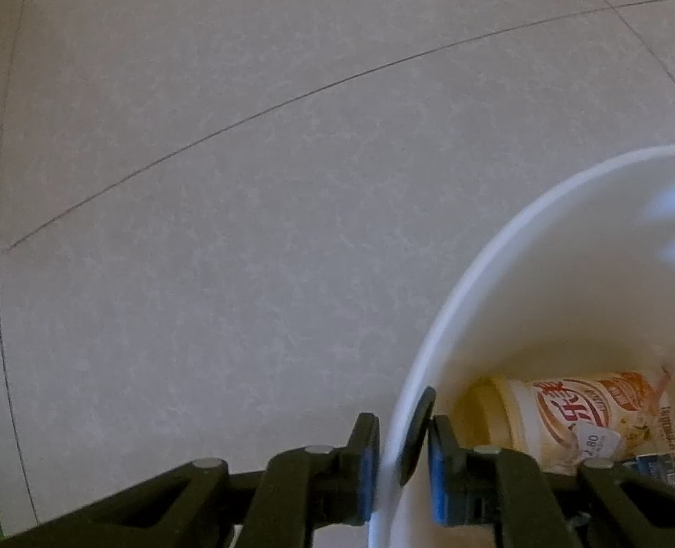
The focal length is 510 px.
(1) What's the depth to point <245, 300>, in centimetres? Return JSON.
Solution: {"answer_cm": 42.1}
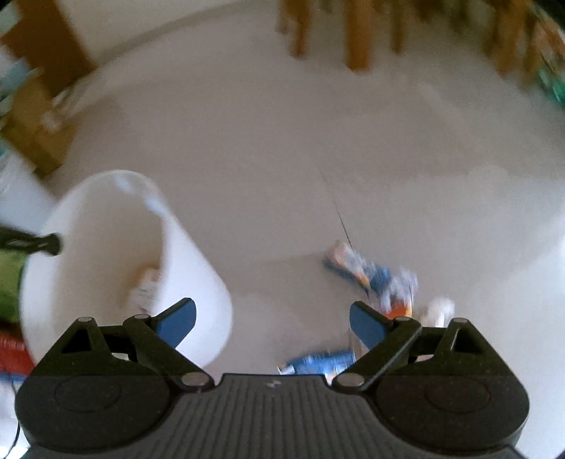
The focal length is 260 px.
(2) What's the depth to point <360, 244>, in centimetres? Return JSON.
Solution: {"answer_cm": 47.0}
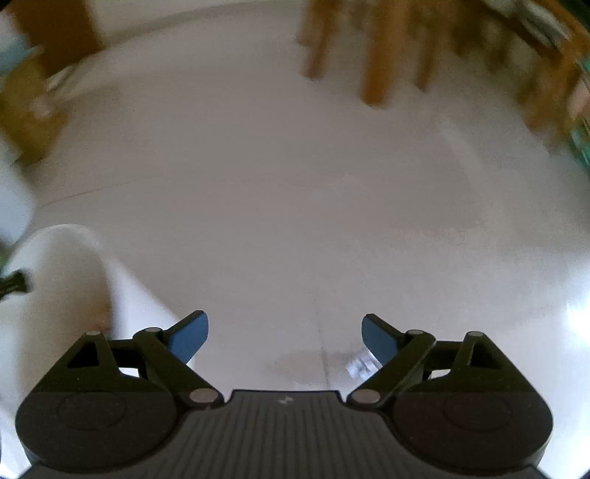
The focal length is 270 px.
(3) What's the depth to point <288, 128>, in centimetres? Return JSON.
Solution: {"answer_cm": 65.8}
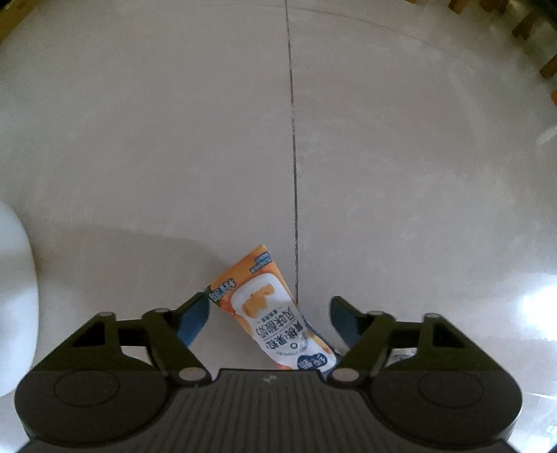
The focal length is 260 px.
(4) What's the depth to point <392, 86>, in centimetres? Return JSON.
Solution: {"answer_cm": 23.8}
